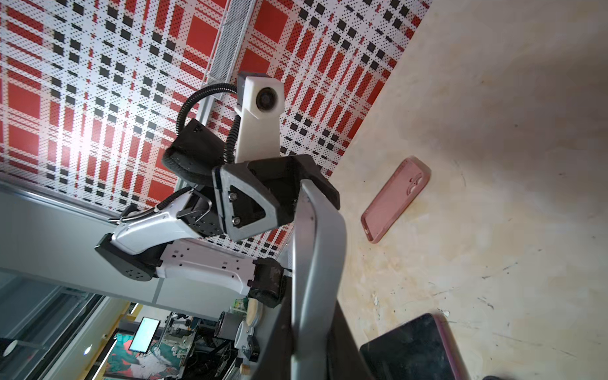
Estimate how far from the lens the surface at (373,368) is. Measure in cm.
~31.0 centimeters.

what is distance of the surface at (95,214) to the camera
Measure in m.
~0.760 meters.

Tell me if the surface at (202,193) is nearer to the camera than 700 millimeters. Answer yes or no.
Yes.

